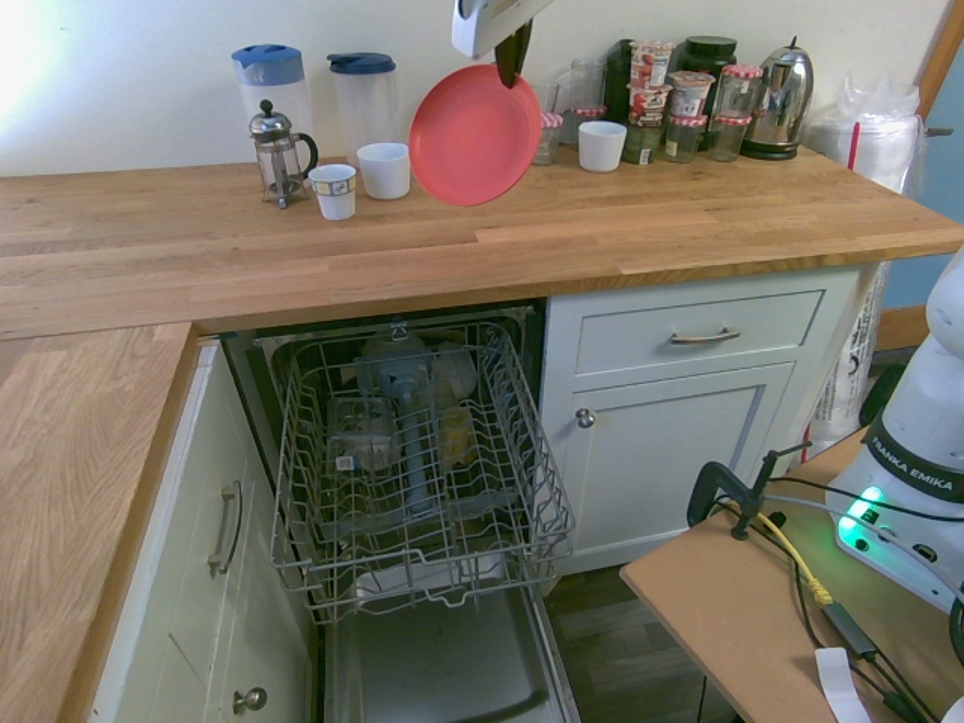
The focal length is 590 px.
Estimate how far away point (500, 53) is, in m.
0.754
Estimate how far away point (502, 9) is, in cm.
65.8
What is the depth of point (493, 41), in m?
0.680
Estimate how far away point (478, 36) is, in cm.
65.1
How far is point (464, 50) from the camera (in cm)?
66.9
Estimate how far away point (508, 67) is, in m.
0.766
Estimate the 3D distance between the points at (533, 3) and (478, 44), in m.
0.102
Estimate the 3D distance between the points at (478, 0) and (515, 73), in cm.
17.3
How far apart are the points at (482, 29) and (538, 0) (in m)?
0.105
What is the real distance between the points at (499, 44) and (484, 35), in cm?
9.2
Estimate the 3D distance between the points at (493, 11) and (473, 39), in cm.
3.7
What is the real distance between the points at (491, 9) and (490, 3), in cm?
1.0
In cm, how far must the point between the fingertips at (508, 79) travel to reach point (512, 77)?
1.8
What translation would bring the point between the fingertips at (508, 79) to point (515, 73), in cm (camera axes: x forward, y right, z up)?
-1.6, 0.9, 0.0
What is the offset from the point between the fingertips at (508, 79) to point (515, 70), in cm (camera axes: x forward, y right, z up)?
-2.2, 0.9, 0.1
